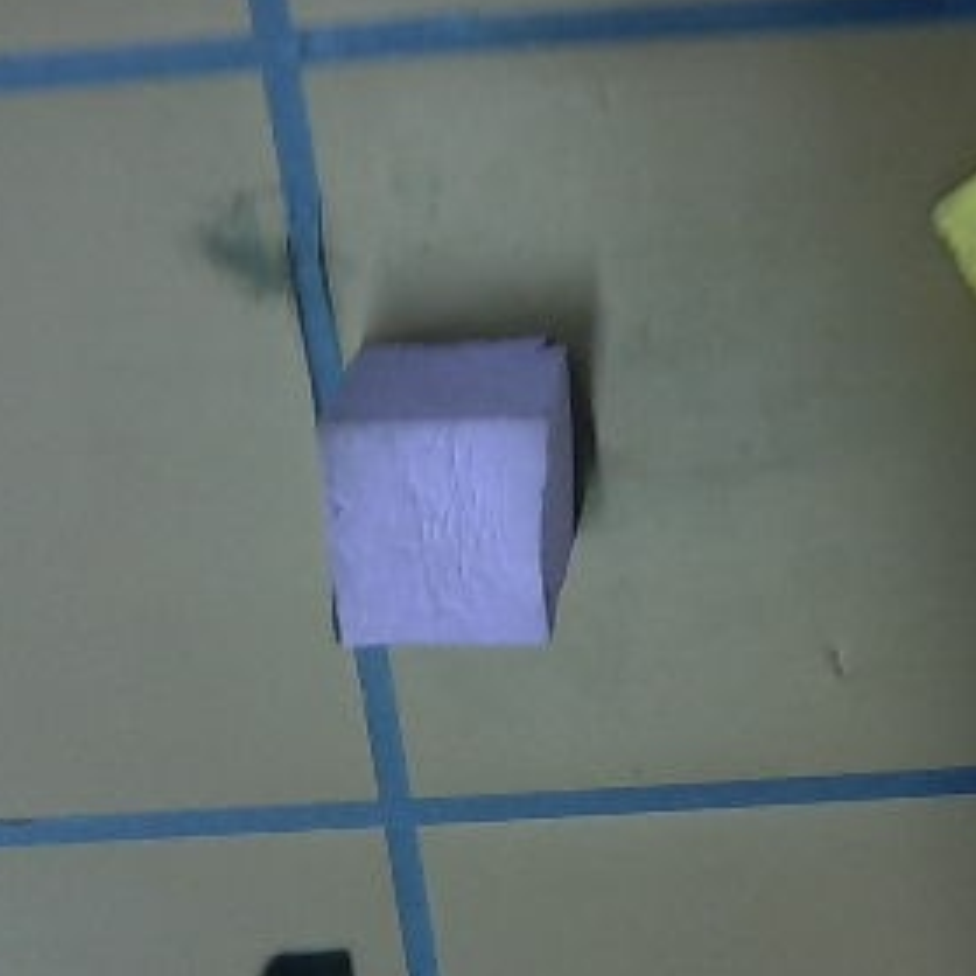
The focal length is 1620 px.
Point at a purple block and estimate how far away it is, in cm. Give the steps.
Position in the image: (442, 435)
Edge pixels: (445, 349), (451, 643)
Apparent size = √((451 - 445)² + (643 - 349)²) = 294 px
True size ≈ 7.8 cm
Distance = focal length · true size / apparent size = 1620 · 7.8 / 294 = 43.0 cm
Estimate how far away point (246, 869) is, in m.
0.51
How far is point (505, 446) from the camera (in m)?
0.39
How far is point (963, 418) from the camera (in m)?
0.46
